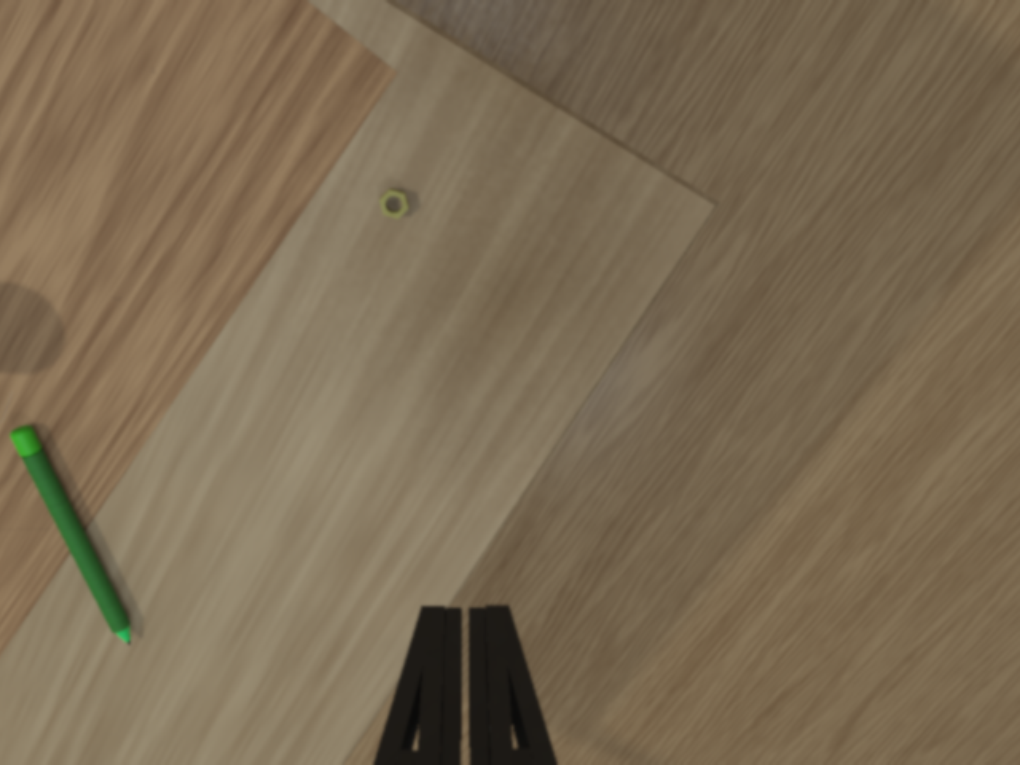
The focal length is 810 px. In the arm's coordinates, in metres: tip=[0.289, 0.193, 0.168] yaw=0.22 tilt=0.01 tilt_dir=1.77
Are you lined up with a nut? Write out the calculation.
Nut: at (389, 211)
Where the gripper would land: (465, 263)
Offset right in the picture ≈ -0.028 m
Offset up in the picture ≈ 0.021 m
Picture right, in the arm's axes = (cos(yaw), sin(yaw)) = (cos(0.22), sin(0.22)) = (0.976, 0.218)
Picture up, in the arm's axes = (-sin(yaw), cos(yaw)) = (-0.218, 0.976)
Move = offset right × picture right + offset up × picture up = -0.028 × (0.976, 0.218) + 0.021 × (-0.218, 0.976) = (-0.032, 0.014) m
New position = tip + move = (0.289, 0.193) + (-0.032, 0.014) = (0.257, 0.207) m
Distance to move = √((-0.032)² + 0.014²) = 0.035 m
Lined up (within 0.02 m)? 0.035 ≥ 0.02, so no
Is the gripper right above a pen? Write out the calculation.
Pen: at (70, 529)
Where the gripper would land: (465, 263)
Offset right in the picture ≈ -0.167 m
Offset up in the picture ≈ -0.115 m
Picture right, in the arm's axes = (cos(yaw), sin(yaw)) = (cos(0.22), sin(0.22)) = (0.976, 0.218)
Picture up, in the arm's axes = (-sin(yaw), cos(yaw)) = (-0.218, 0.976)
Move = offset right × picture right + offset up × picture up = -0.167 × (0.976, 0.218) + (-0.115) × (-0.218, 0.976) = (-0.138, -0.149) m
New position = tip + move = (0.289, 0.193) + (-0.138, -0.149) = (0.151, 0.044) m
Distance to move = √((-0.138)² + (-0.149)²) = 0.203 m
Lined up (within 0.02 m)? 0.203 ≥ 0.02, so no
